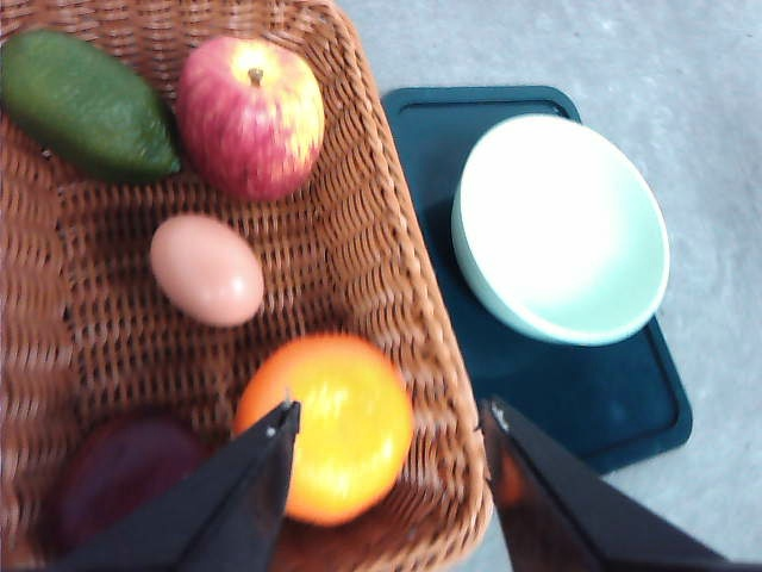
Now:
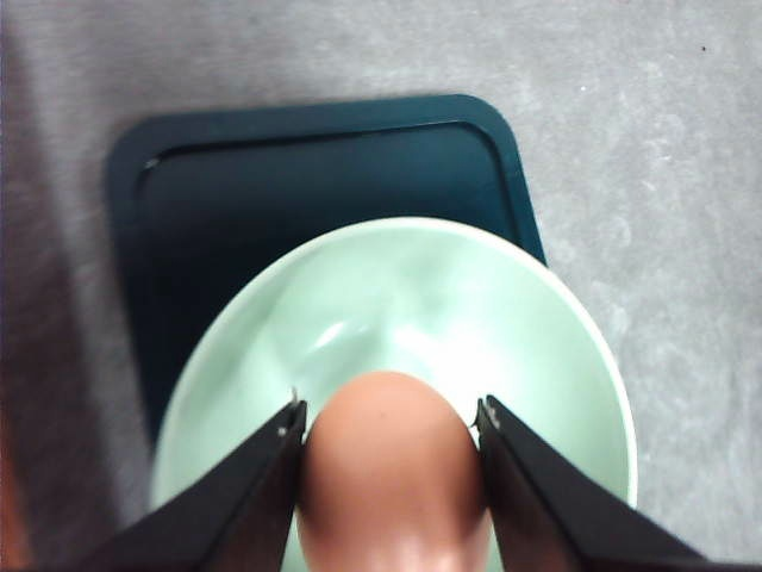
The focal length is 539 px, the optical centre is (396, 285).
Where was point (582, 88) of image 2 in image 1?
[610, 89]
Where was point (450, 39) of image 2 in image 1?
[535, 59]
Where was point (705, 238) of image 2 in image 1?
[692, 177]
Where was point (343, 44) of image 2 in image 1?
[480, 59]
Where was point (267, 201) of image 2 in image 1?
[452, 133]
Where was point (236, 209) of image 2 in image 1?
[438, 135]
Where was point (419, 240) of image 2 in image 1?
[551, 131]
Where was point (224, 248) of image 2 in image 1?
[434, 154]
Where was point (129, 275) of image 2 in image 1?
hidden
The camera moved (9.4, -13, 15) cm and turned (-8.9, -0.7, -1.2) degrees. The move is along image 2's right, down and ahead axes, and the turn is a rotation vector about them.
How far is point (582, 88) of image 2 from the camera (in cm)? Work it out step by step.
Same point in image 1: (610, 89)
Lens distortion: small
Without the rotation = (610, 89) rotated by (8.9, 0.7, 1.2) degrees = (639, -9)
Shift in y = -9 - 88 = -97 px
Pixels from centre = -9 - 285 = -294 px
Depth = (focal length × move down - pixels from centre × move ahead) / shift = (539 × (-13) - (-294) × 15) / (-97) = (-7007 - (-4410)) / (-97) = -2597 / (-97) = 26.8 cm
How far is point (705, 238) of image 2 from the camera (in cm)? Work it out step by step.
Same point in image 1: (692, 177)
Lens distortion: small
Without the rotation = (692, 177) rotated by (8.9, 0.7, 1.2) degrees = (717, 92)
Shift in y = 92 - 238 = -146 px
Pixels from centre = 92 - 285 = -193 px
Depth = (focal length × move down - pixels from centre × move ahead) / shift = (539 × (-13) - (-193) × 15) / (-146) = (-7007 - (-2895)) / (-146) = -4112 / (-146) = 28.2 cm
